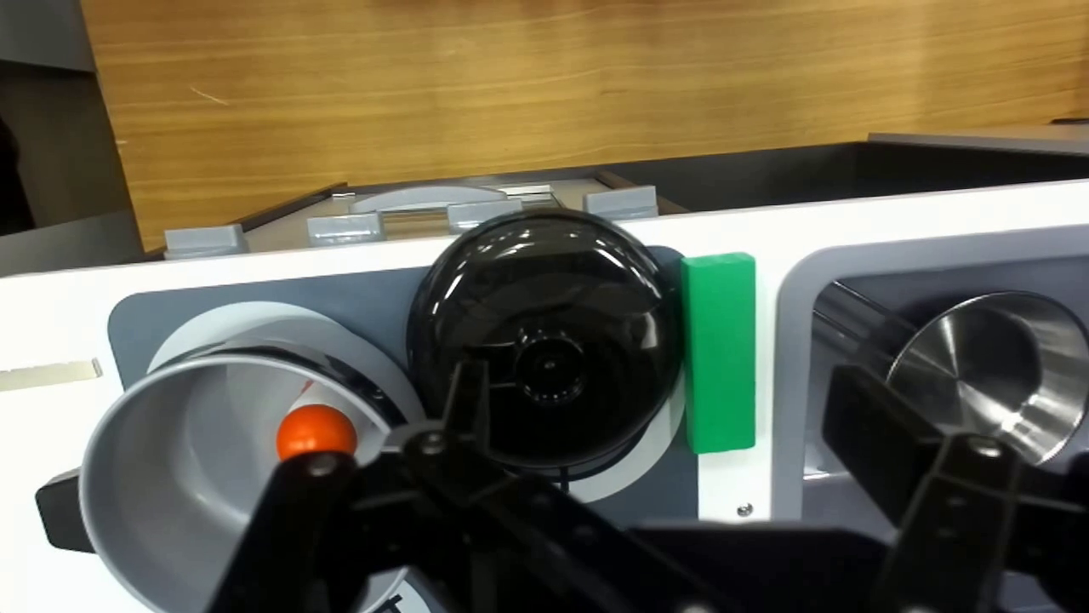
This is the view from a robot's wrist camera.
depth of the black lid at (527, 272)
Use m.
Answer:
about 0.261 meters
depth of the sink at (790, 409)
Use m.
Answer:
about 0.299 meters
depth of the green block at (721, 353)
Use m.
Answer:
about 0.274 meters
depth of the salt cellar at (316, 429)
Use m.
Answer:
about 0.234 meters
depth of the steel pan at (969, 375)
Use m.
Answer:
about 0.369 meters
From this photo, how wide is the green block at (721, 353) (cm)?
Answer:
about 3.0 centimeters
